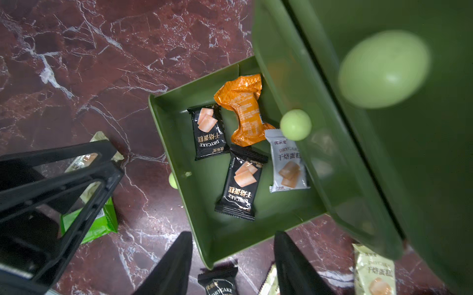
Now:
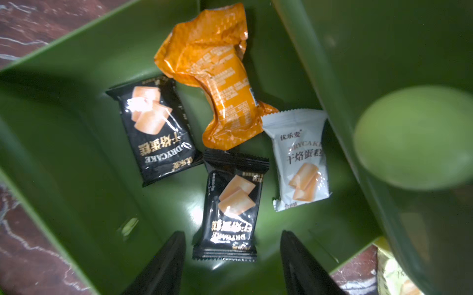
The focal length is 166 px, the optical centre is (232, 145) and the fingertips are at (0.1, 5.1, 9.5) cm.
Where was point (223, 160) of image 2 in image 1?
[240, 151]
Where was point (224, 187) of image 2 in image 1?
[238, 167]
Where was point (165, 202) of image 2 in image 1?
[204, 172]
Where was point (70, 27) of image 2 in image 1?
[176, 79]
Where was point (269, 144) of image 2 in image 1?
[268, 147]
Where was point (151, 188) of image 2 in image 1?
[199, 162]
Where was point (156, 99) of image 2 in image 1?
[210, 114]
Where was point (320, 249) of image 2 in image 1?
[295, 217]
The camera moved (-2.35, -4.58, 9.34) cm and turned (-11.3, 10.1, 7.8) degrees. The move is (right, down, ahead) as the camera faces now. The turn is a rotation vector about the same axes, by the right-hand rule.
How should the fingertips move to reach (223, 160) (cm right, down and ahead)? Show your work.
Same point in image 1: (240, 151)
Lens distortion: small
Without the rotation = (240, 151) rotated by (11.3, -10.1, -7.8) degrees = (209, 119)
Disparity in y = 119 − 160 = -41 px
Pixels from centre = 119 − 145 = -26 px
Depth = (focal length × move down − pixels from centre × move ahead) / disparity = (166 × (-4.58) − (-26) × 9.34) / (-41) = (-760.28 − (-242.84)) / (-41) = -517.44 / (-41) = 12.6 cm
Right of the camera = (x − centre x) × depth / focal length = (223 − 232) × 12.6 / 166 = -0.7 cm
Down from the camera = (y − centre y) × depth / focal length = (160 − 145) × 12.6 / 166 = 1.1 cm
Offset = (right, down, depth) − fingertips = (-0.7, 1.1, 12.6) − (0.1, 5.1, 9.5) = (-0.8, -4.0, 3.1) cm
Would the fingertips close on that exact spot? no
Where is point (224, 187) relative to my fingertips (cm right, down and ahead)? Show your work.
Same point in image 1: (238, 167)
Lens distortion: small
Without the rotation = (238, 167) rotated by (11.3, -10.1, -7.8) degrees = (209, 135)
Disparity in y = 135 − 187 = -52 px
Pixels from centre = 135 − 145 = -10 px
Depth = (focal length × move down − pixels from centre × move ahead) / disparity = (166 × (-4.58) − (-10) × 9.34) / (-52) = (-760.28 − (-93.4)) / (-52) = -666.88 / (-52) = 12.8 cm
Right of the camera ≈ -0.7 cm
Down from the camera ≈ 3.1 cm
Offset = (right, down, depth) − fingertips = (-0.7, 3.1, 12.8) − (0.1, 5.1, 9.5) = (-0.8, -2.0, 3.3) cm
Would the fingertips close on that exact spot? no
